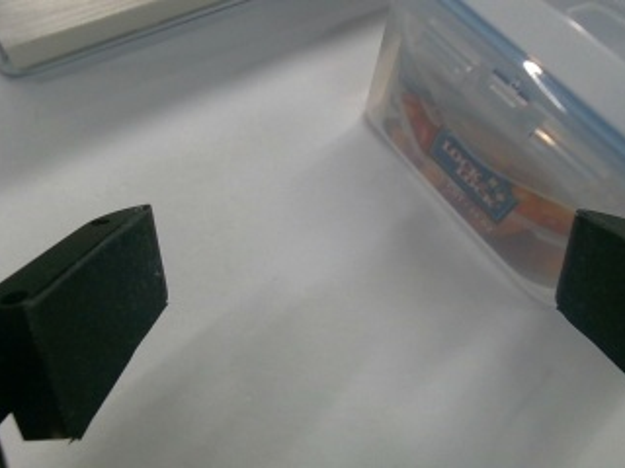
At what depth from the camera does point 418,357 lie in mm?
135

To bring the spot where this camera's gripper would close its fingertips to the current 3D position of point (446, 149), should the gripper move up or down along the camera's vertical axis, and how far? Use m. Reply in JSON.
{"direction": "up", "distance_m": 0.033}

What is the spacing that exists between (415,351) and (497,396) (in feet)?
0.095

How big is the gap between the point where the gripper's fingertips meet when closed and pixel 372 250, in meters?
0.041

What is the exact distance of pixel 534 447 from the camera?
0.125 meters

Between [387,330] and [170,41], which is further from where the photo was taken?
[170,41]

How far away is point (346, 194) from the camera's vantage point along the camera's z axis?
16.2cm

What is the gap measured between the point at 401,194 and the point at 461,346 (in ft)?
0.200

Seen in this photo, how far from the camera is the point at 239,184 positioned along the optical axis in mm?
159

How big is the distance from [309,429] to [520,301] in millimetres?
86

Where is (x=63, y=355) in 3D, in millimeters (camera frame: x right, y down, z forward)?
(-37, 18, 64)

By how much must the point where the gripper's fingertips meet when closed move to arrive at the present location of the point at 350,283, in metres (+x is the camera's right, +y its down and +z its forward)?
(-0.002, 0.015, 0.034)

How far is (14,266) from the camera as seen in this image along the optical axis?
0.443 ft

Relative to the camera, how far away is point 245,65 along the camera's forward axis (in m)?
0.189

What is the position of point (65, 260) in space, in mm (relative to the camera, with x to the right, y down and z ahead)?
(-39, 4, 69)

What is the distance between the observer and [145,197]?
0.500 feet

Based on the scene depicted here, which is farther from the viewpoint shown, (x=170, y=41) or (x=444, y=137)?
(x=170, y=41)

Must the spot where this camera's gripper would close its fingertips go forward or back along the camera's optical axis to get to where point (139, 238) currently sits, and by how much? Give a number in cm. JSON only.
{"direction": "back", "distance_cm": 2.5}

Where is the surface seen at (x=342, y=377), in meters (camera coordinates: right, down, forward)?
(0.009, 0.044, 0.129)

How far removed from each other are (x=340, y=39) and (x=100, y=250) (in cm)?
17.0

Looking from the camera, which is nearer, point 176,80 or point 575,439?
point 575,439

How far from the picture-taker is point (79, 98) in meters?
0.170

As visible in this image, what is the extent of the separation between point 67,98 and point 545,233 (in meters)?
0.180

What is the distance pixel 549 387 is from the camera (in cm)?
13.4

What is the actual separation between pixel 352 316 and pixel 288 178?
58 millimetres
